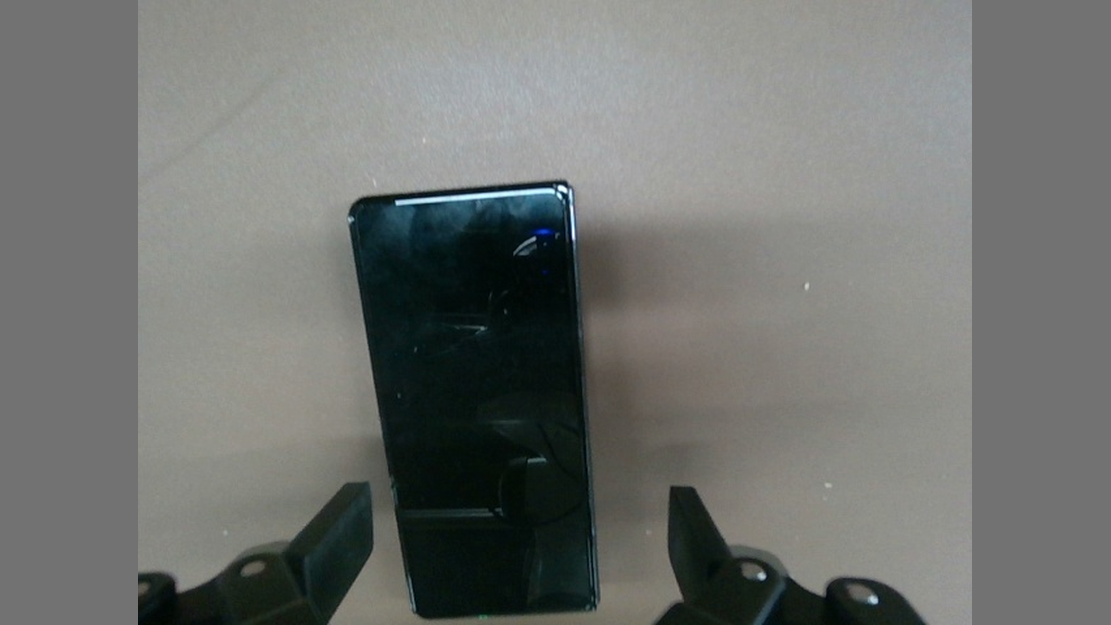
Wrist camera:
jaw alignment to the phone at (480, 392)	left by 1.4 centimetres, up by 3.5 centimetres
